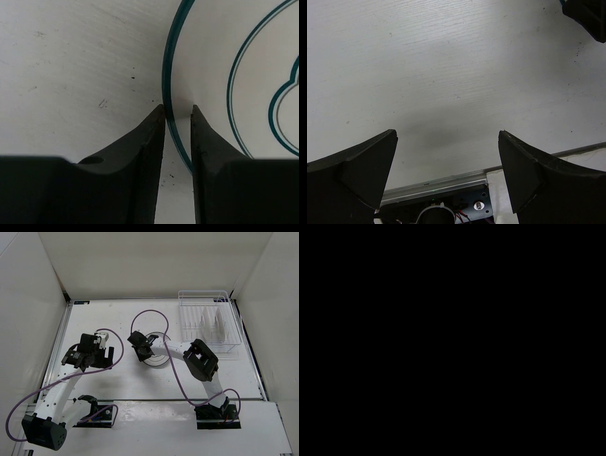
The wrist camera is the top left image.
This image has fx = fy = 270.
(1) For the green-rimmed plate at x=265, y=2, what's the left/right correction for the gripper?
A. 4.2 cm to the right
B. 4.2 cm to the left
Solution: A. 4.2 cm to the right
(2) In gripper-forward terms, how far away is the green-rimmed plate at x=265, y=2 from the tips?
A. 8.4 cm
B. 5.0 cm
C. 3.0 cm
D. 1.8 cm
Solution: C. 3.0 cm
